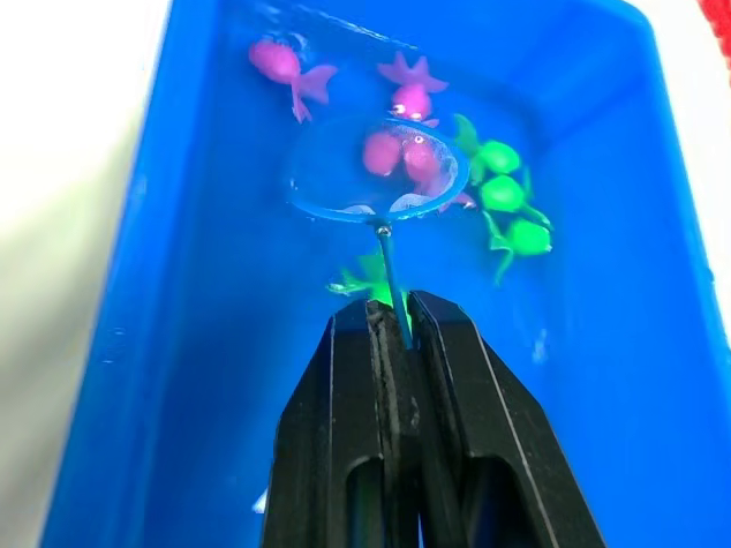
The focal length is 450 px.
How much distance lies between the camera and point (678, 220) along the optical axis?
0.175m

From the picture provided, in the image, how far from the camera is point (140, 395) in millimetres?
90

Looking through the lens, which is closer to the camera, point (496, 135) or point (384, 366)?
point (384, 366)

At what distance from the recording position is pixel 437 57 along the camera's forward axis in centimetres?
21.7

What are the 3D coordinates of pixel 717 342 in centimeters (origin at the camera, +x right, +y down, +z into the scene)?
(12.4, 2.4, 15.7)

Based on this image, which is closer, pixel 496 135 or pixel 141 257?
pixel 141 257

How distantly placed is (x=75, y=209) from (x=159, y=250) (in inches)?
3.73

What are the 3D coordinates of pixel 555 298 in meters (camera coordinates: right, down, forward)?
(0.091, 0.011, 0.215)

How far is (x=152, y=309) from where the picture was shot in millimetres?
95

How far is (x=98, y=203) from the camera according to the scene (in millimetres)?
169

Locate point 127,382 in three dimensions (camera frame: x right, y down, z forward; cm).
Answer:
(-4.7, 2.1, 8.8)

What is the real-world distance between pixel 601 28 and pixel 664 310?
130mm

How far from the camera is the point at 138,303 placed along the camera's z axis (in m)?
0.093

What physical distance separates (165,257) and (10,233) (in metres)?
0.099

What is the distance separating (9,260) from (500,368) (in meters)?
0.169

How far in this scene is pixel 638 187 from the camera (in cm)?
19.1

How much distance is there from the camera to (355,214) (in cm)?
15.0

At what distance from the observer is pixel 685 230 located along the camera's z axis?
17.3 centimetres

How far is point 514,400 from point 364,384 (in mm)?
21

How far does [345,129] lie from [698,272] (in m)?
0.146

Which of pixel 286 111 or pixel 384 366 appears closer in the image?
pixel 384 366
